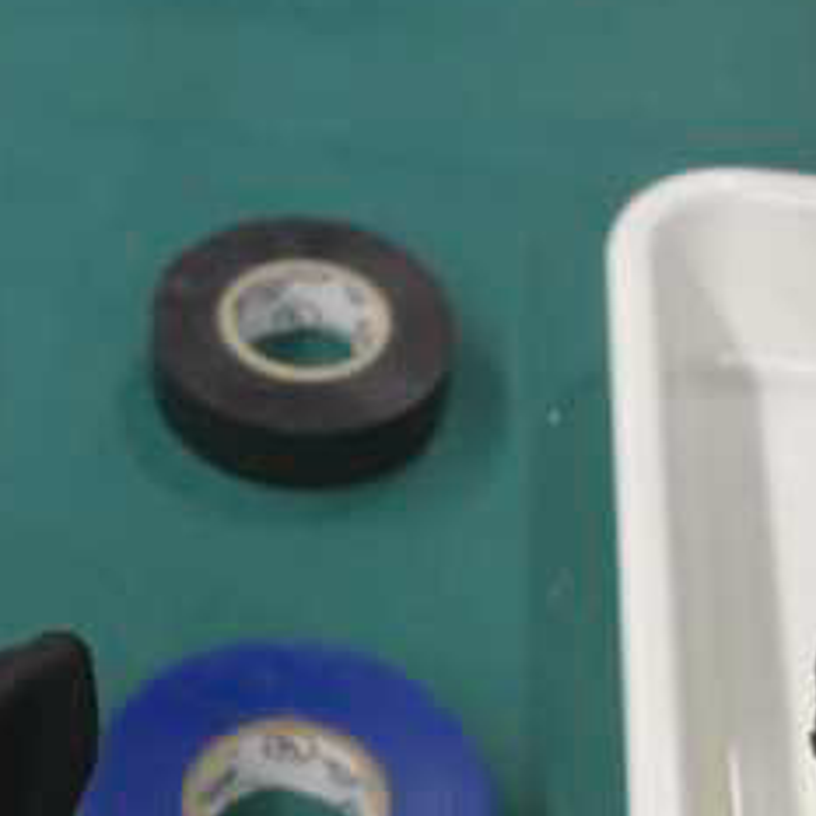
### Let me know whether the black tape roll @ 257,411 exceeds 100 millimeters in width.
(a) No
(b) Yes
a

